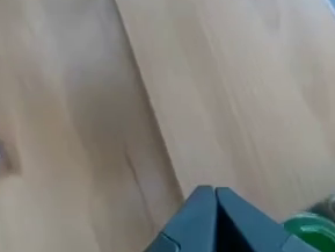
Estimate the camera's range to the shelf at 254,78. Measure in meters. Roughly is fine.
It's about 0.32 m away.

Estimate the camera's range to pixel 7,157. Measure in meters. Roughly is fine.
It's about 0.32 m away.

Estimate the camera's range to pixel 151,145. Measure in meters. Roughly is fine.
It's about 0.34 m away.

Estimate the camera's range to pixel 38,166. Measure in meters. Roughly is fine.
It's about 0.32 m away.

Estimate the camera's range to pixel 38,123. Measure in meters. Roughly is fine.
It's about 0.34 m away.

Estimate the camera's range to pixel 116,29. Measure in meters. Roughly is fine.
It's about 0.39 m away.

